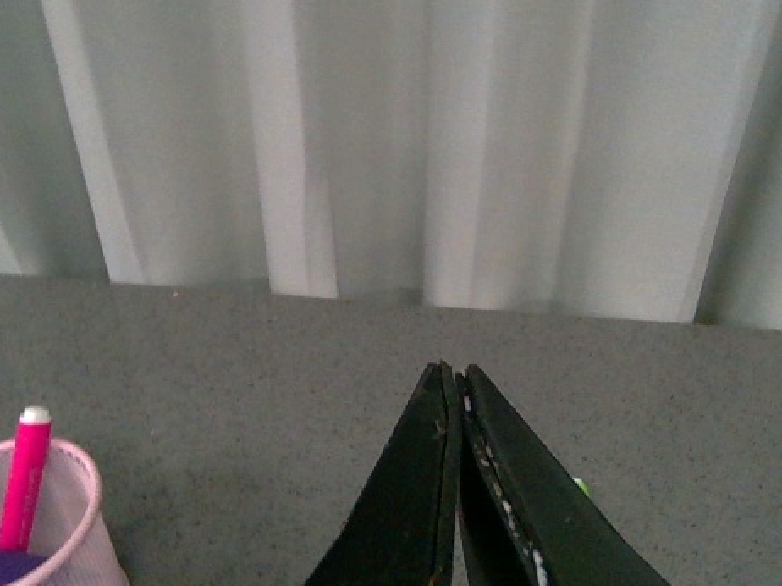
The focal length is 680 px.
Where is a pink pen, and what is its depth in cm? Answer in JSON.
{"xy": [33, 432], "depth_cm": 31.4}
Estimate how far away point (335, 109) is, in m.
0.53
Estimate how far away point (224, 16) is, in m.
0.52
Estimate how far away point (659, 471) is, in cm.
44.5
